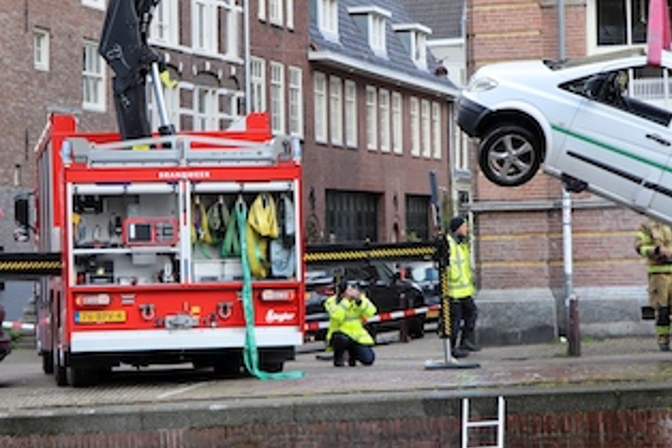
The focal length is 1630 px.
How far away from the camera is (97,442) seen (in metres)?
13.5

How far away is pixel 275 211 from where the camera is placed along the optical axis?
1590cm

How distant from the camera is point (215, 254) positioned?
1587 cm

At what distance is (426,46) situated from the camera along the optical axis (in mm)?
62075

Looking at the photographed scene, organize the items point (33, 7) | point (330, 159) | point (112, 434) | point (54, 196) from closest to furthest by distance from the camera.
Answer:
point (112, 434) < point (54, 196) < point (33, 7) < point (330, 159)

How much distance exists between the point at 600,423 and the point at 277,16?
3641 cm

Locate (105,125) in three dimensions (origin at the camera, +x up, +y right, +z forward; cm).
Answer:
(235, -550, 3893)

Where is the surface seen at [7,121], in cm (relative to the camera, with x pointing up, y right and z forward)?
(220, -702, 3485)

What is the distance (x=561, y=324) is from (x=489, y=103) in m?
5.18

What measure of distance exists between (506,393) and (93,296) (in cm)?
461

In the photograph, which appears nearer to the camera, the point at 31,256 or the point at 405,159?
the point at 31,256

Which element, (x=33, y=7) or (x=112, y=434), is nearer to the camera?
(x=112, y=434)

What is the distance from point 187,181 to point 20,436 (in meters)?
3.30

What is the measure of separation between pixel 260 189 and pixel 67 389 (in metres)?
2.92

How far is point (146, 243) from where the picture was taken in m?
15.7

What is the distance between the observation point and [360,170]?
53232 mm

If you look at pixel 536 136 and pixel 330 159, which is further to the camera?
pixel 330 159

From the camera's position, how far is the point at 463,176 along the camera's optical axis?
63.4 meters

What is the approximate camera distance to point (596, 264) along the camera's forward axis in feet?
64.6

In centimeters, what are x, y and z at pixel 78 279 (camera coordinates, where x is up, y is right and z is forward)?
(-53, -248, 1567)

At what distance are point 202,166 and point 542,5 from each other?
19.9 ft

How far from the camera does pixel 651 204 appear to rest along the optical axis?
15.3 m

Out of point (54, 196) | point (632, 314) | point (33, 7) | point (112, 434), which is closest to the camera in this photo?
point (112, 434)
